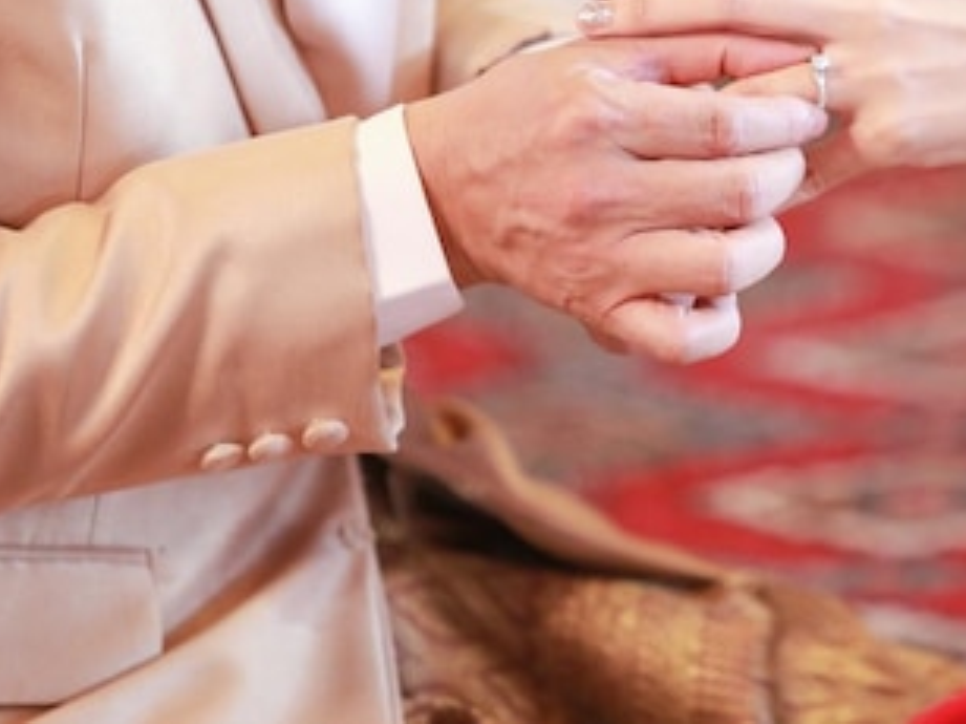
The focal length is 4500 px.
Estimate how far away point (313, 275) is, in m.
1.366
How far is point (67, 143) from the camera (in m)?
1.374
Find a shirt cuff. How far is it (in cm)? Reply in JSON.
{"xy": [401, 234], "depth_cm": 137.9}
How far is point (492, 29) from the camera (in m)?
1.520
